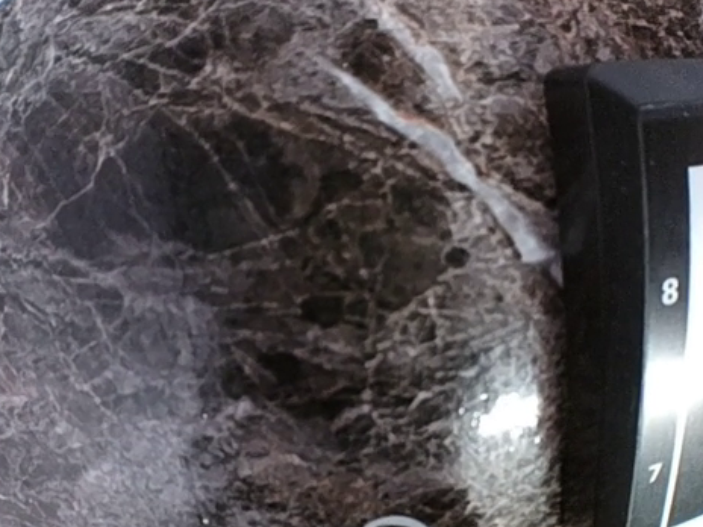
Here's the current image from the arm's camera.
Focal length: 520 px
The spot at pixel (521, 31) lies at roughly 6.8 cm from the camera.
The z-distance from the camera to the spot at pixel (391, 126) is 7.1 cm.
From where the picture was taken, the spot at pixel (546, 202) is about 7.5 cm away.
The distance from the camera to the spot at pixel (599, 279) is 6.3 cm.
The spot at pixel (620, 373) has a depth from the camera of 6.5 cm.
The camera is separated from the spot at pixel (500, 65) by 6.9 cm.
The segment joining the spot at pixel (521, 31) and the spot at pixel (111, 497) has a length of 10.8 cm.
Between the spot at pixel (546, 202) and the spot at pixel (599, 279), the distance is 1.6 cm.
